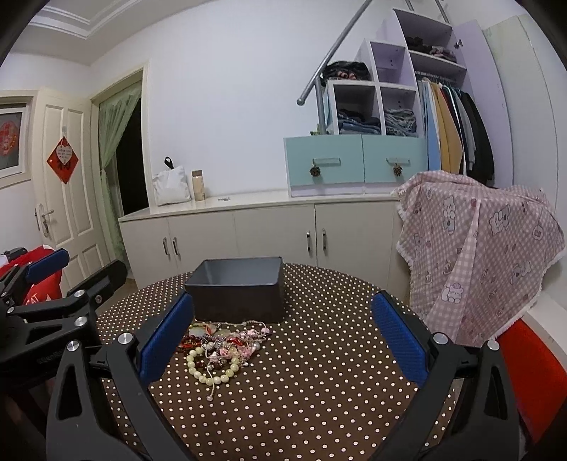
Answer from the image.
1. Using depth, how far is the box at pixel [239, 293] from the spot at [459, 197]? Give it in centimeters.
71.7 centimeters
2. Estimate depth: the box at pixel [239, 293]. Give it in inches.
11.4 inches
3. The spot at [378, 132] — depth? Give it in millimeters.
930 millimeters
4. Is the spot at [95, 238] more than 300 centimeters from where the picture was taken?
No
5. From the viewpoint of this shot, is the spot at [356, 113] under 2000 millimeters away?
Yes
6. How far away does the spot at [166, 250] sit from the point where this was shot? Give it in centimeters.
107.8 centimeters
